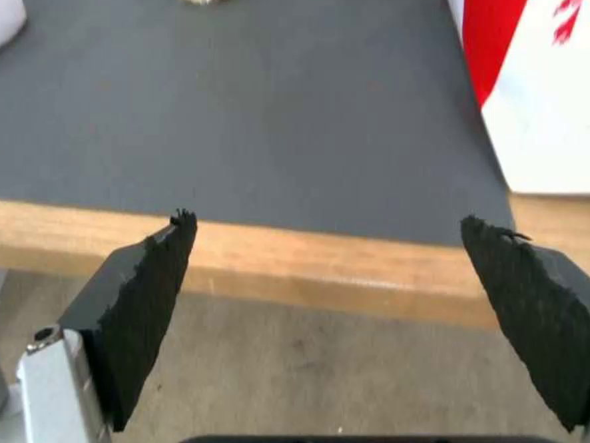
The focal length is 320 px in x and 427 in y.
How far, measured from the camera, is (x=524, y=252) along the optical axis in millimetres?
91

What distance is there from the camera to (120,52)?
334 mm

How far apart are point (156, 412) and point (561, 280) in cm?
89.5

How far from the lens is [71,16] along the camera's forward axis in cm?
39.4

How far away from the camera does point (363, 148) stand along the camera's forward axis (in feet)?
0.720

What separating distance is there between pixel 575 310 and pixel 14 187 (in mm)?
320

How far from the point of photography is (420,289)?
0.531 ft

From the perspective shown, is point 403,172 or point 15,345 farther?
point 15,345

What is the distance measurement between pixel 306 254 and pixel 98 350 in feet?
0.386

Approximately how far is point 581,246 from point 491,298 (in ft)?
0.347

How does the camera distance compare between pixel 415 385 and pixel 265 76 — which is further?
pixel 415 385

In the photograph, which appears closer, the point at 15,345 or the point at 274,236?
the point at 274,236

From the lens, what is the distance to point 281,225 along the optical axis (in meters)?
0.190

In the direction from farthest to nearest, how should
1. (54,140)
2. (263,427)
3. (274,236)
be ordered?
1. (263,427)
2. (54,140)
3. (274,236)

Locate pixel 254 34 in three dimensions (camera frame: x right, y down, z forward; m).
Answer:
(-0.040, -0.138, 0.321)

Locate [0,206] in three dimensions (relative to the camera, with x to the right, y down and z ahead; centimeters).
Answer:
(-20.6, -0.8, 23.1)

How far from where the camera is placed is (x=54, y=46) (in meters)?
0.357

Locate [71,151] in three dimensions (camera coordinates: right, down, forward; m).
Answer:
(-0.174, -0.041, 0.256)

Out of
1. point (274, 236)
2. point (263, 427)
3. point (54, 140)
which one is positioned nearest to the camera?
point (274, 236)

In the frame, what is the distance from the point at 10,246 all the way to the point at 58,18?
0.285m

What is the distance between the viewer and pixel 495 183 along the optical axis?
19.2 cm

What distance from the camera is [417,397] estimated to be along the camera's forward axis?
74.6 centimetres

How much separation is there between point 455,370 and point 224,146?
2.496 feet
